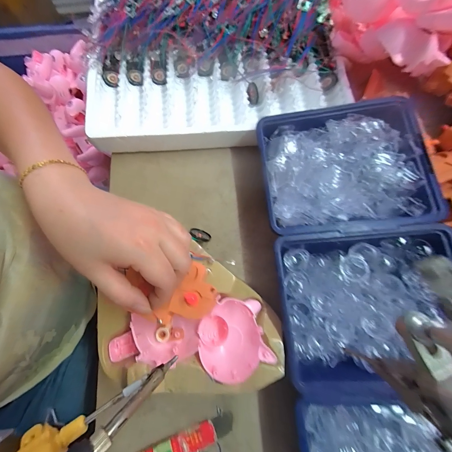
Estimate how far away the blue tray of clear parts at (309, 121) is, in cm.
24.8
